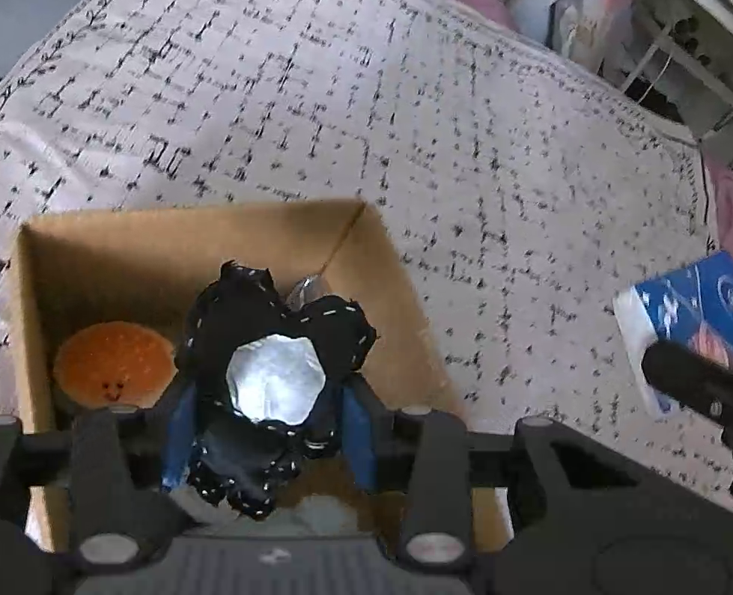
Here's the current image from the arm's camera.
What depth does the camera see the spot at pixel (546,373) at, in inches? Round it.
14

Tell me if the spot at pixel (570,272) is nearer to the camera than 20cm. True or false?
false

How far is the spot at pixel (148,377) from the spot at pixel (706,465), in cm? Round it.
43

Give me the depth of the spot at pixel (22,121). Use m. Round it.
0.29

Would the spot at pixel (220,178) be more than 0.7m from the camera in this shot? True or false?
false

